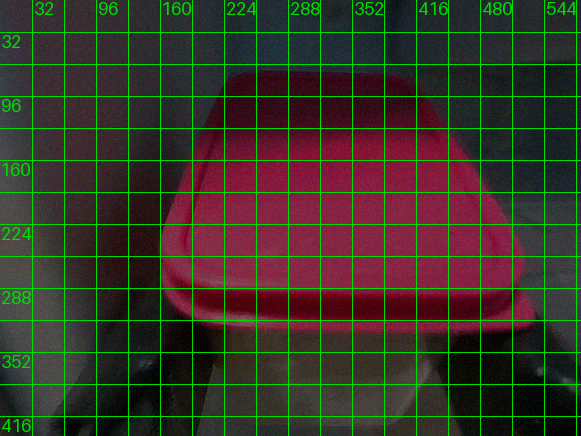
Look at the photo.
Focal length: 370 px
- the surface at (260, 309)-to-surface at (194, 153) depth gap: 0.021 metres.
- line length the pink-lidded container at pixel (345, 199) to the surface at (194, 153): 0.034 metres.
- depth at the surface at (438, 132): 0.089 metres.
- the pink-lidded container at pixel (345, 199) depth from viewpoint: 0.071 metres.
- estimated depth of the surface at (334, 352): 0.071 metres.
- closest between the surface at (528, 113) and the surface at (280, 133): The surface at (280, 133).
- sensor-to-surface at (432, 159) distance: 0.081 metres.
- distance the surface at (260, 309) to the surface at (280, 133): 0.045 metres.
